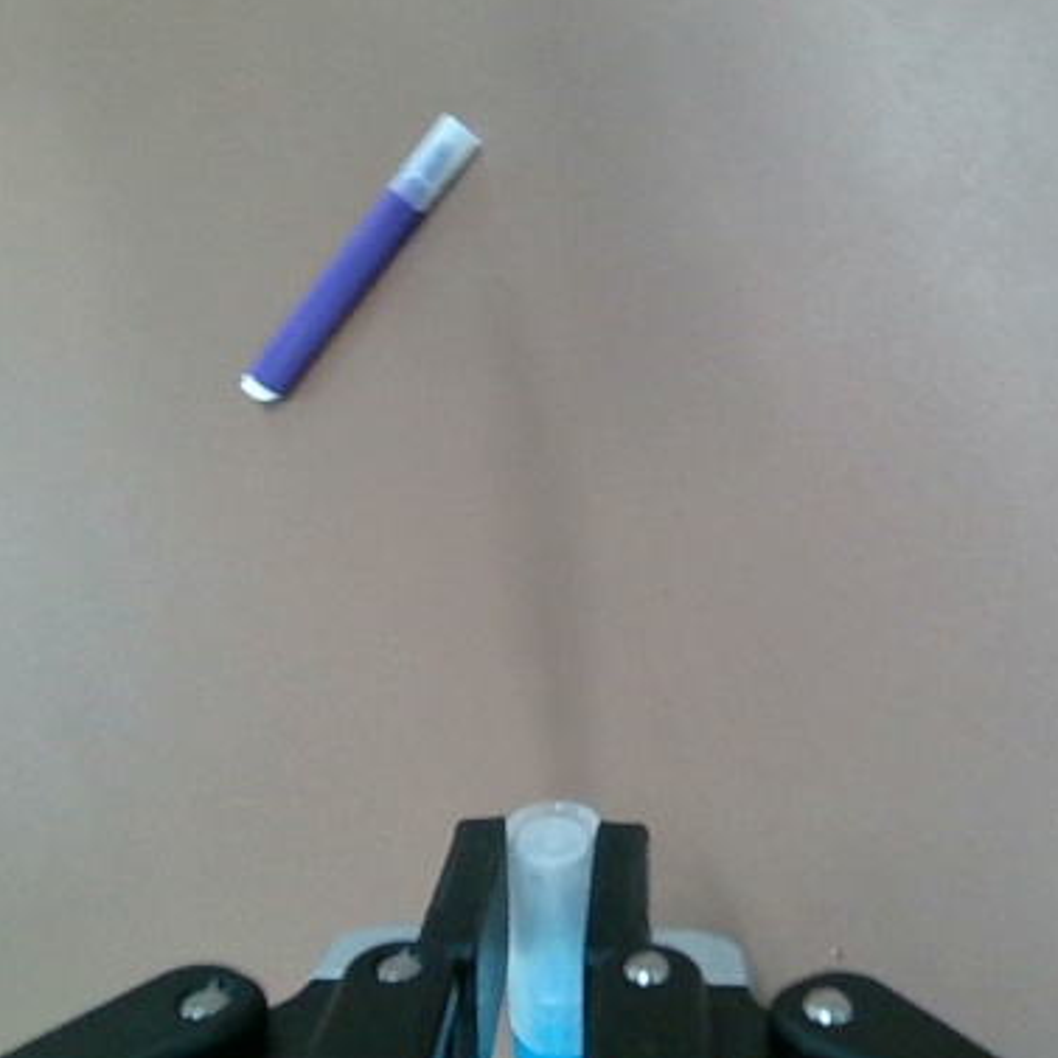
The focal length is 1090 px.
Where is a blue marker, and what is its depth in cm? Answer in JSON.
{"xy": [450, 144], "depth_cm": 41.1}
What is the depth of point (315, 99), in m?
0.438
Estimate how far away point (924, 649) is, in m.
0.341
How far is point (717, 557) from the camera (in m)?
0.366
